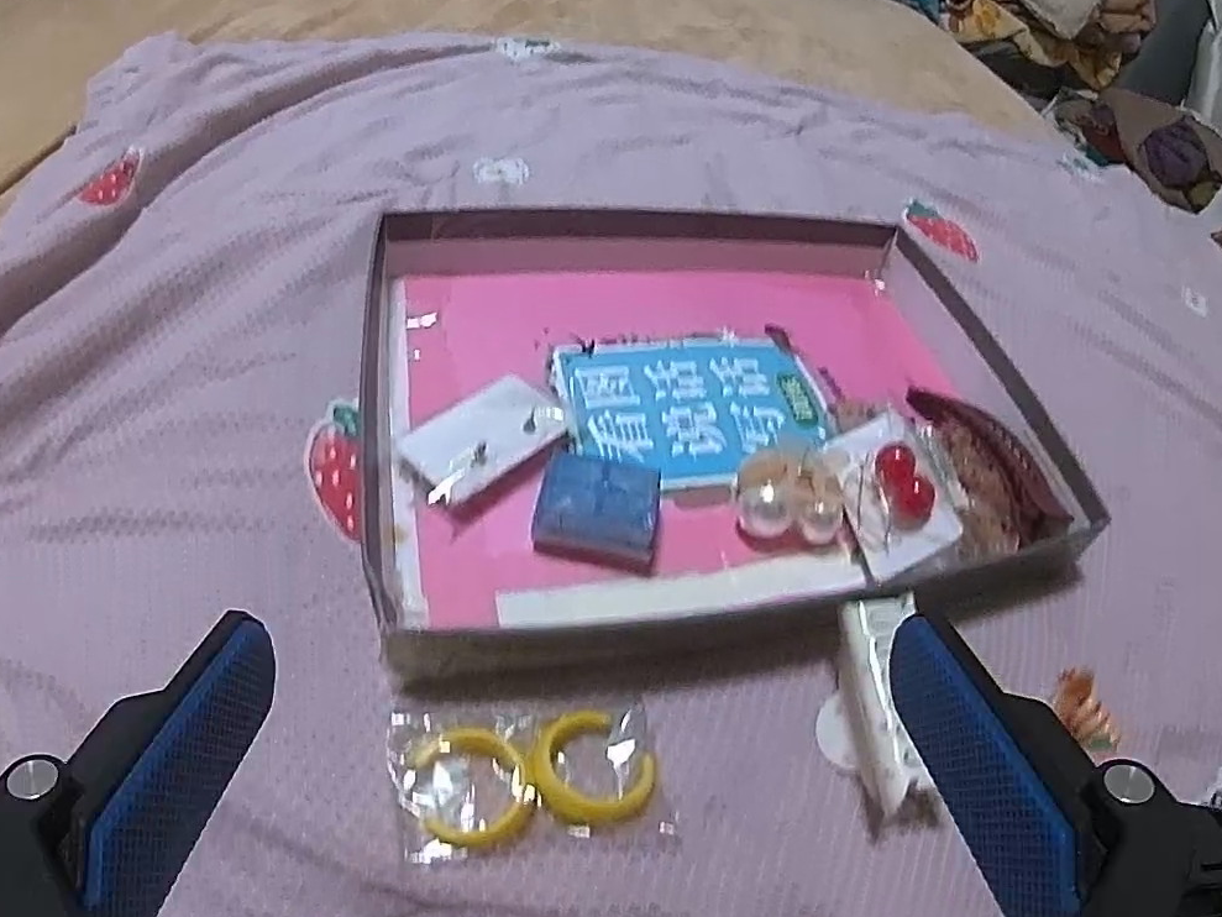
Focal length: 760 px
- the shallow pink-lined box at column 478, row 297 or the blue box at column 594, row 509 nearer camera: the blue box
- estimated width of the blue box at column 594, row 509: 4 cm
